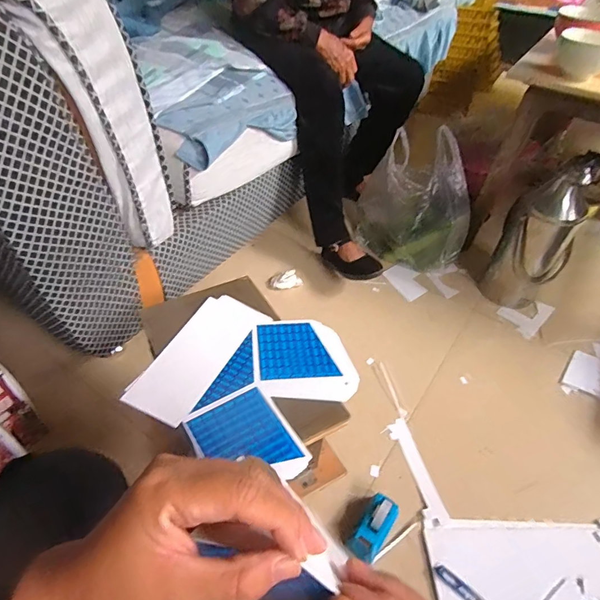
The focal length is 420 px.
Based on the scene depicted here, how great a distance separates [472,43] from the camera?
1997 mm

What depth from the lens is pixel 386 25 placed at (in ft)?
4.958

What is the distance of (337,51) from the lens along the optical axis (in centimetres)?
119.6

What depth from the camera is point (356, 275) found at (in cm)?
117.1

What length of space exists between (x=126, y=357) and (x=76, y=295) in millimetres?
283

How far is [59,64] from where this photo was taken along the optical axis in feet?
1.866

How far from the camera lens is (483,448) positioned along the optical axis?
36.79 inches

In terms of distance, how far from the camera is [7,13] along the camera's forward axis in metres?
0.504

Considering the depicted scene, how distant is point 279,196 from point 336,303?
35.1 centimetres

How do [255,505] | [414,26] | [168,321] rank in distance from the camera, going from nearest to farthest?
[255,505]
[168,321]
[414,26]

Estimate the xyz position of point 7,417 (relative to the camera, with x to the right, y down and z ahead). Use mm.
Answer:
(-546, 220, 754)

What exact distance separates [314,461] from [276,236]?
77.2cm

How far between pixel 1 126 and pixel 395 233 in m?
1.020

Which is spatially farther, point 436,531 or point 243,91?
point 243,91

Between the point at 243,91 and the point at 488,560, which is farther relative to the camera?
the point at 243,91

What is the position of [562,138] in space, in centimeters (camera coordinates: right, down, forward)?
(95.6, -58.8, 162.3)

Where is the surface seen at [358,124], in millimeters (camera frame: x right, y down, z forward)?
(188, -567, 1412)

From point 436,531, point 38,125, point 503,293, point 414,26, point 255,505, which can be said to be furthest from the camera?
point 414,26

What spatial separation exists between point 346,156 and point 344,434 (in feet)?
3.184

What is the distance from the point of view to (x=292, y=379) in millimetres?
607

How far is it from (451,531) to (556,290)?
2.699ft

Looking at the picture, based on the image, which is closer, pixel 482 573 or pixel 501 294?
pixel 482 573

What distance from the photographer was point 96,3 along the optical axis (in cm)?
57.9
